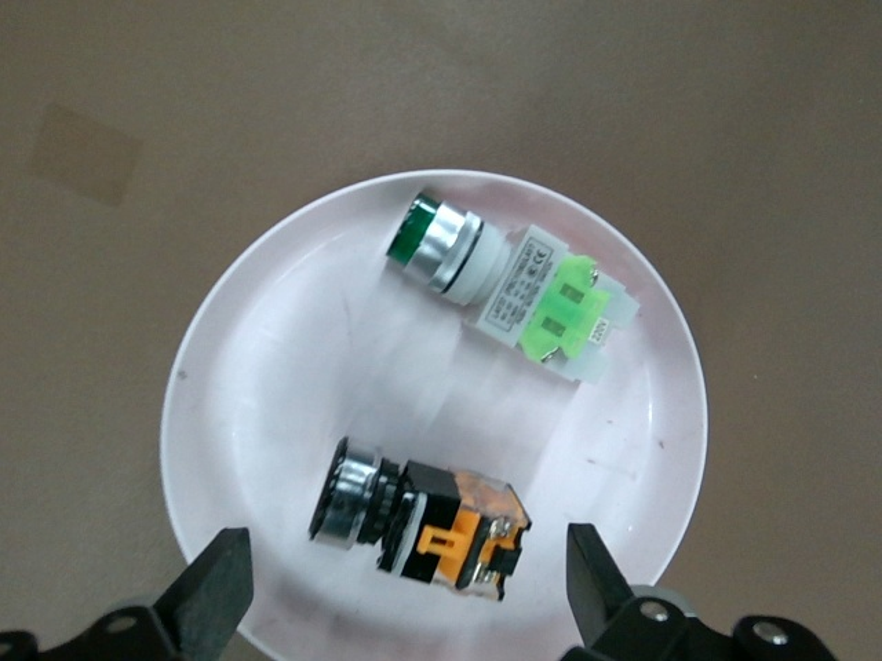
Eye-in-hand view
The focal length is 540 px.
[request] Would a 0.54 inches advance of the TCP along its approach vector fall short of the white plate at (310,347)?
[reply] Yes.
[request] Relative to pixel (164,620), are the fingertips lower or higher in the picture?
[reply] Higher.
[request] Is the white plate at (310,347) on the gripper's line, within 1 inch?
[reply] No.
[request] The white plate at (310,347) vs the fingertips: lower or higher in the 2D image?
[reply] Higher.
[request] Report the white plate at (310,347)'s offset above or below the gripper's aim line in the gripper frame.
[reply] 2.2 inches up.
